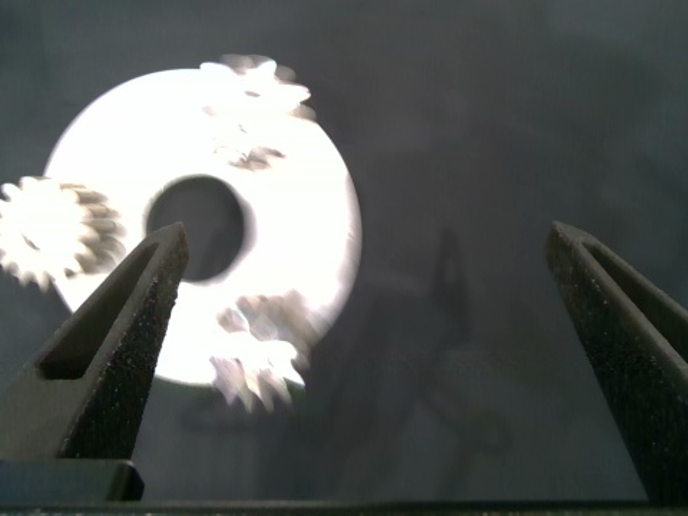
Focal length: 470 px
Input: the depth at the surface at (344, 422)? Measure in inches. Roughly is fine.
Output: 9 inches
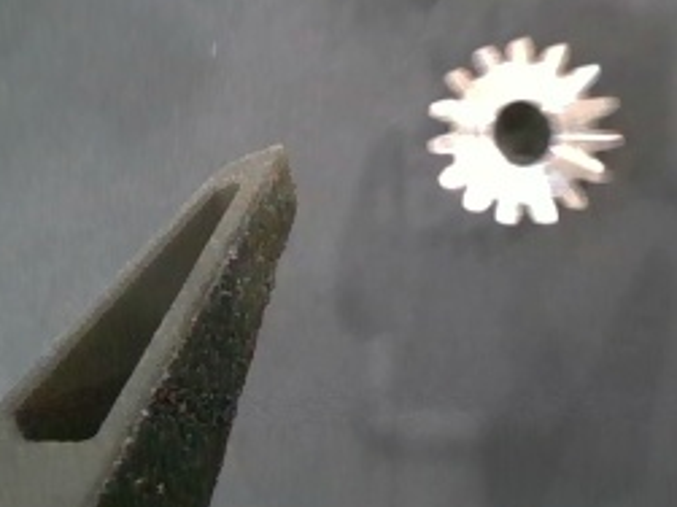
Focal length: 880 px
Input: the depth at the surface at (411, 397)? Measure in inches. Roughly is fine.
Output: 10 inches
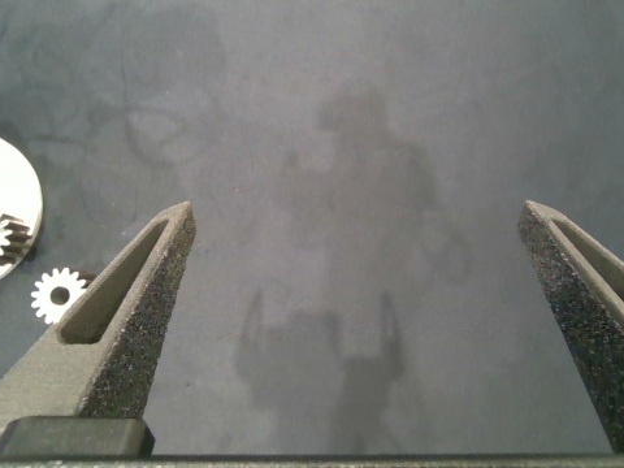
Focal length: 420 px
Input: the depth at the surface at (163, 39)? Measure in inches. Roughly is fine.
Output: 15 inches
